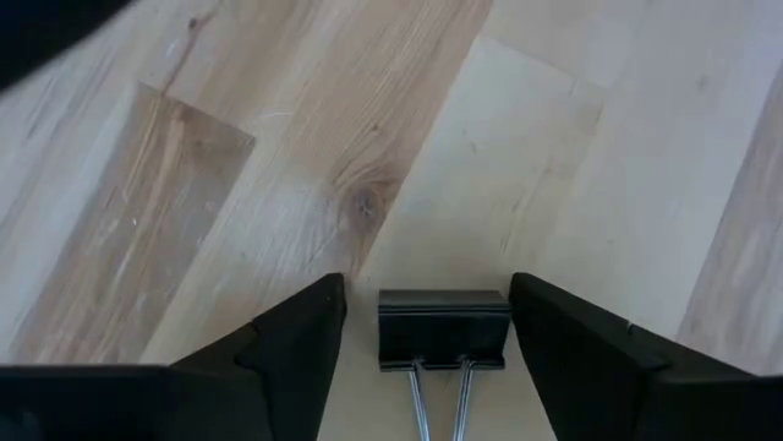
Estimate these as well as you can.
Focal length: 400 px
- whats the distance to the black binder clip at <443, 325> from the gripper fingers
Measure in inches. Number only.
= 0.6
